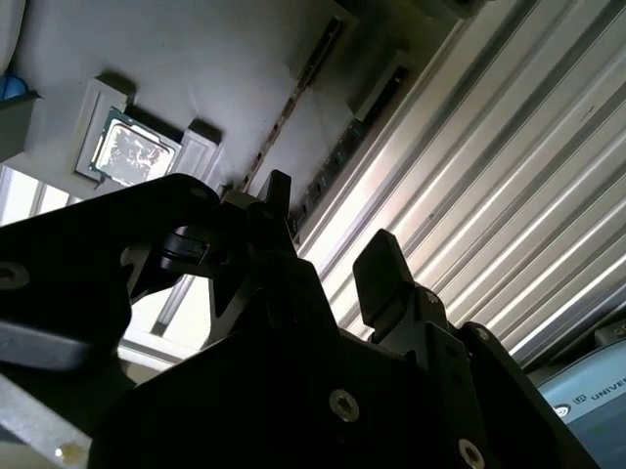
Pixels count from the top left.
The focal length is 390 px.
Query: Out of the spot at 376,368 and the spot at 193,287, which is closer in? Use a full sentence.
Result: In the depth comparison of the spot at 376,368 and the spot at 193,287, the closer one is the spot at 376,368.
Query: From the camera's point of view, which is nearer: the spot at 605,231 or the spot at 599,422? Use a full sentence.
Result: Depth-wise, of the spot at 605,231 and the spot at 599,422, the nearer is the spot at 605,231.
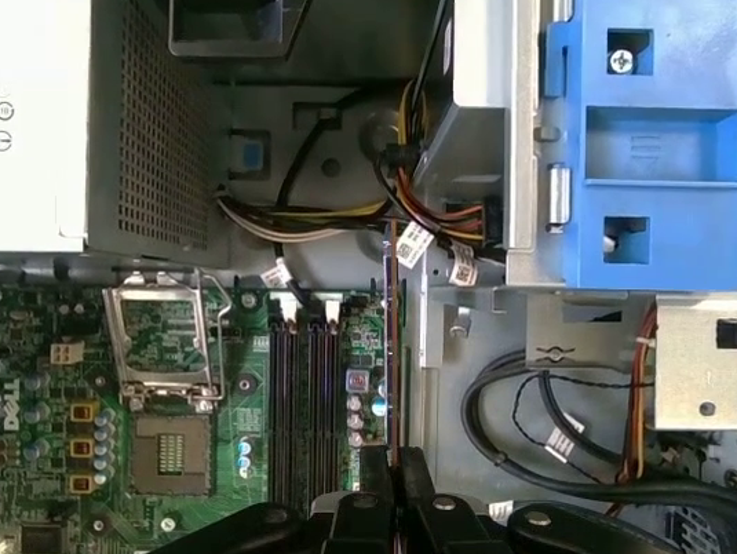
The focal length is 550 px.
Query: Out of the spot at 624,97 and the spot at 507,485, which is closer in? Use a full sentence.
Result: In the depth comparison of the spot at 624,97 and the spot at 507,485, the closer one is the spot at 624,97.
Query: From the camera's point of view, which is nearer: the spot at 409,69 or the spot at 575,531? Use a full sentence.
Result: Depth-wise, of the spot at 409,69 and the spot at 575,531, the nearer is the spot at 575,531.
